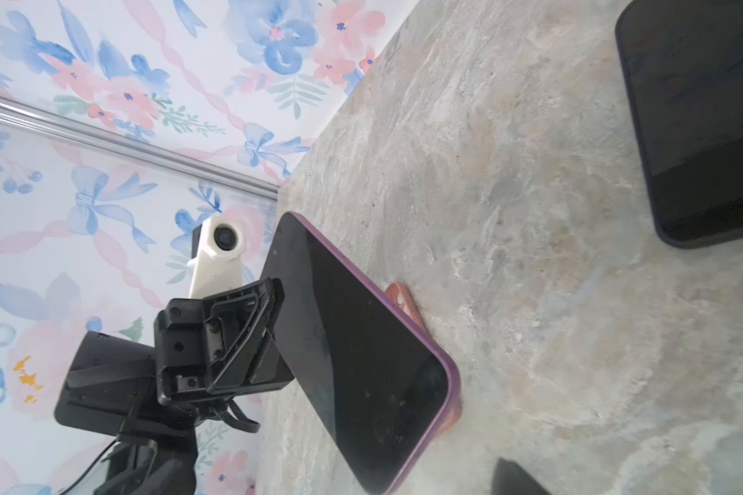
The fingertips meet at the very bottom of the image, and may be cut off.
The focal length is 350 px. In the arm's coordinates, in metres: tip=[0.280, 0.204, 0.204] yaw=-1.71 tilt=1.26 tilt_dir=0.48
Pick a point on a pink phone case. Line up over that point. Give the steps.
Pink phone case: at (451, 403)
Going straight down, the gripper lands at: (653, 462)
Gap right in the picture ≈ -0.002 m
Gap up in the picture ≈ 0.021 m
Picture right, in the arm's axes = (cos(yaw), sin(yaw)) = (cos(-1.71), sin(-1.71)) = (-0.139, -0.990)
Picture up, in the arm's axes = (-sin(yaw), cos(yaw)) = (0.990, -0.139)
Move = gap right · picture right + gap up · picture up = -0.002 · (-0.139, -0.990) + 0.021 · (0.990, -0.139) = (0.021, -0.001) m
New position = tip + move = (0.280, 0.204) + (0.021, -0.001) = (0.301, 0.203) m
Length of the move = √(0.021² + (-0.001)²) = 0.021 m
Lined up before the move (within 0.02 m)? 0.021 ≥ 0.02, so no
